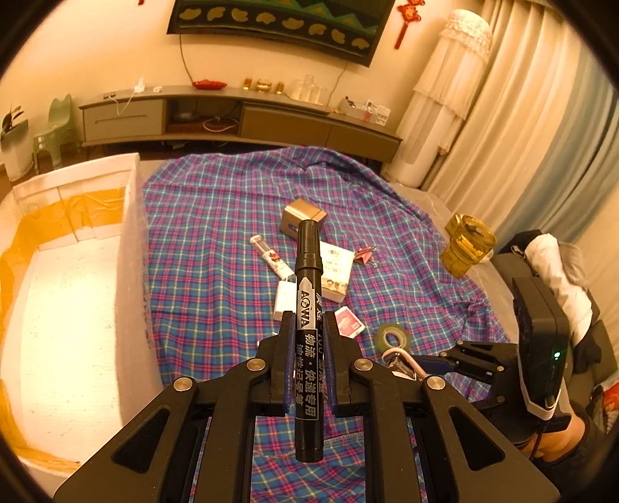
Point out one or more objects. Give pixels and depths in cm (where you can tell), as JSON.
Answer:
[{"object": "plaid cloth", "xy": [217, 248], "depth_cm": 30.2}, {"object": "white container", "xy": [130, 240], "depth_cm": 15.7}, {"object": "black marker", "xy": [308, 310], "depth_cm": 11.6}, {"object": "yellow glass jar", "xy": [466, 244]}]

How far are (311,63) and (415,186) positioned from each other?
1.317 meters

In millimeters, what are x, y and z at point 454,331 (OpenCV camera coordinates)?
(225, 112, 298)

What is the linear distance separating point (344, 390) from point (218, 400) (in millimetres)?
41

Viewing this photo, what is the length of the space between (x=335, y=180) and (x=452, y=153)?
169.8 cm

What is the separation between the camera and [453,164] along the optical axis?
158.7 cm

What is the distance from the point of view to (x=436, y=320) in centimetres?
32.2

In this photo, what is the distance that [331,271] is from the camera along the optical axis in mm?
300

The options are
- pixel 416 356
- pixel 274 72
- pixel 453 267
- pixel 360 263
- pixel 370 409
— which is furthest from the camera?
pixel 274 72

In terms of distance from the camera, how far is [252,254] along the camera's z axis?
32.1 centimetres

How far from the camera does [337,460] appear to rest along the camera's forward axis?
0.158 metres

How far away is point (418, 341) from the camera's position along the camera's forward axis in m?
0.287

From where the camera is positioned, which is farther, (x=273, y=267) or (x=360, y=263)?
(x=360, y=263)

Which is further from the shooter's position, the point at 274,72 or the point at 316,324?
the point at 274,72

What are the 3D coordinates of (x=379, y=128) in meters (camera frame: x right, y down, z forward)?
(0.550, -0.957, 1.543)

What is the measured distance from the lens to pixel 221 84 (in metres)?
1.162

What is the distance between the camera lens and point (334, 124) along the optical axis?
4.478ft

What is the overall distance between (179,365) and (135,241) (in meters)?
0.123
